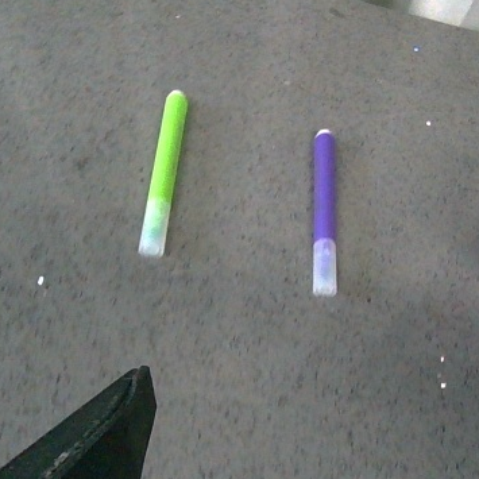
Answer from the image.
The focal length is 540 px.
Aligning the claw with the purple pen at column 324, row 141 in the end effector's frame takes 0.3 centimeters to the left and 4.3 centimeters down.
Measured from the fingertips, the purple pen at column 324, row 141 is 32.2 centimeters away.
